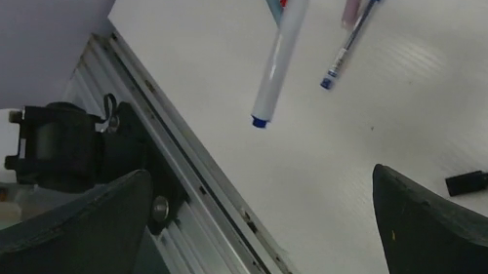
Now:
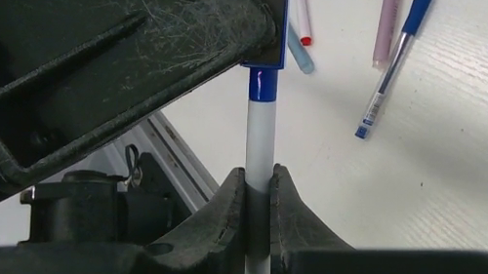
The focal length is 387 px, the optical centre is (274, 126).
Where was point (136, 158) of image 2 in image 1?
[114, 107]
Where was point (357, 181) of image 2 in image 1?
[318, 126]
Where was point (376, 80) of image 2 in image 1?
[342, 38]
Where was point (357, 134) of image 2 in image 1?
[322, 84]
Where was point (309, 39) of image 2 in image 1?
[288, 1]
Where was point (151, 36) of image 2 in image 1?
moved
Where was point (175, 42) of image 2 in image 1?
moved
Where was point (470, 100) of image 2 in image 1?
[419, 58]
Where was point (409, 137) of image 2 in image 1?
[366, 88]
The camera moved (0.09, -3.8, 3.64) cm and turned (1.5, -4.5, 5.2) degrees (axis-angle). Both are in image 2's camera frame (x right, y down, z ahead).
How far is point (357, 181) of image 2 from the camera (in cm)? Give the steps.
Same point in image 1: (318, 126)
Lens distortion: small
Corrected for the turn = (318, 126) rotated by (-1.5, 4.5, -5.2) degrees = (349, 131)
Parallax in y = 131 - 181 = -50 px
Pixels from centre = 131 - 126 = 5 px
Depth = (focal length × move down - pixels from centre × move ahead) / parallax = (387 × (-3.8) - 5 × 3.64) / (-50) = (-1470.6 - 18.2) / (-50) = -1488.8 / (-50) = 29.8 cm
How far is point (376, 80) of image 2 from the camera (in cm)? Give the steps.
Same point in image 1: (342, 38)
Lens distortion: small
Corrected for the turn = (342, 38) rotated by (-1.5, 4.5, -5.2) degrees = (365, 40)
Parallax in y = 40 - 80 = -40 px
Pixels from centre = 40 - 126 = -86 px
Depth = (focal length × move down - pixels from centre × move ahead) / parallax = (387 × (-3.8) - (-86) × 3.64) / (-40) = (-1470.6 - (-313.04)) / (-40) = -1157.56 / (-40) = 28.9 cm
